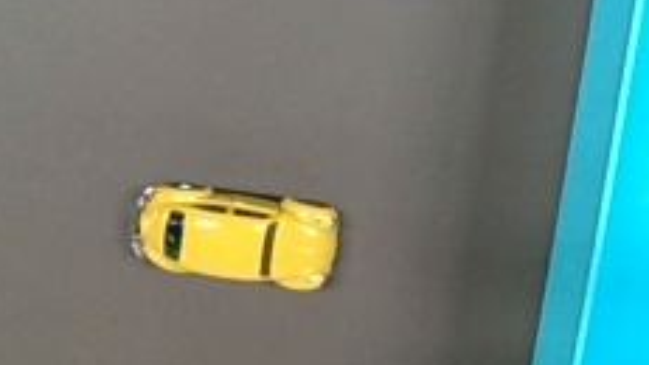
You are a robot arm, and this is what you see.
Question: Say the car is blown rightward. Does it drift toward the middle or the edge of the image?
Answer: the middle

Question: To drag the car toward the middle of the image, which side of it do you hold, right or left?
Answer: right

